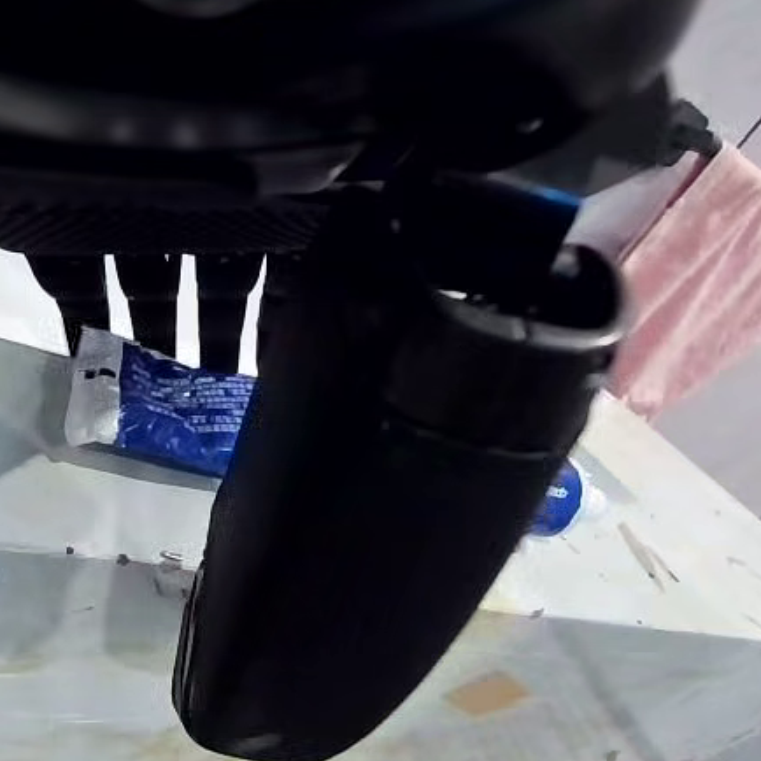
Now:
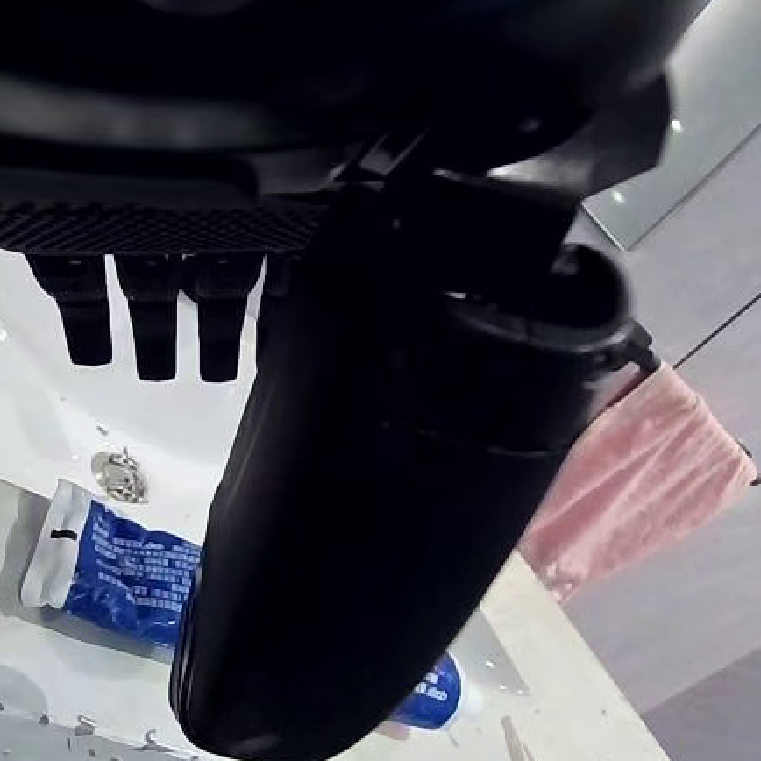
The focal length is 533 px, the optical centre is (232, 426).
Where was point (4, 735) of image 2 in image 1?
[82, 585]
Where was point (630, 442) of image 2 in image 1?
[696, 243]
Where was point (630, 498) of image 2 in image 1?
[703, 309]
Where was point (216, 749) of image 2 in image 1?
on the gripper
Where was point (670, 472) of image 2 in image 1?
[744, 269]
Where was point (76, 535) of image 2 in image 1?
[114, 374]
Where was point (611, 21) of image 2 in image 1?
on the gripper
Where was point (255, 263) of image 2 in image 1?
on the gripper
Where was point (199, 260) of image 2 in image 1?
on the gripper
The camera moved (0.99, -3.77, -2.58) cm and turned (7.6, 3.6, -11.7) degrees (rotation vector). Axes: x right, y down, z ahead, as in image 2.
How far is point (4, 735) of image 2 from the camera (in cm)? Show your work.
Match in image 1: (82, 585)
Lens distortion: small
With the camera's turn undone = (82, 585) rotated by (-7.6, -3.6, 11.7) degrees = (-2, 629)
Shift in y = 629 − 735 = -106 px
Pixels from centre = 629 − 426 = 203 px
Depth = (focal length × move down − pixels from centre × move ahead) ÷ shift = (533 × (-3.77) − 203 × (-2.58)) ÷ (-106) = (-2009.41 − (-523.74)) ÷ (-106) = -1485.67 ÷ (-106) = 14.0 cm
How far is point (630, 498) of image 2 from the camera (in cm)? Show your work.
Match in image 1: (703, 309)
Lens distortion: small
With the camera's turn undone = (703, 309) rotated by (-7.6, -3.6, 11.7) degrees = (649, 473)
Shift in y = 473 − 498 = -25 px
Pixels from centre = 473 − 426 = 47 px
Depth = (focal length × move down − pixels from centre × move ahead) ÷ shift = (533 × (-3.77) − 47 × (-2.58)) ÷ (-25) = (-2009.41 − (-121.26)) ÷ (-25) = -1888.15 ÷ (-25) = 75.5 cm
